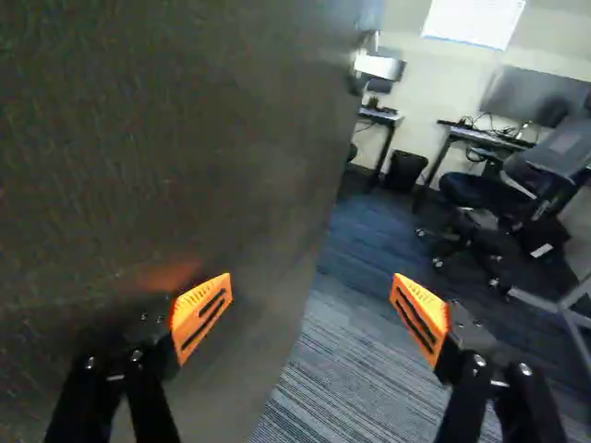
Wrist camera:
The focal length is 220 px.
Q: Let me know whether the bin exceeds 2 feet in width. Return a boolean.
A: false
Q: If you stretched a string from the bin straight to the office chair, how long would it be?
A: approximately 3.8 feet
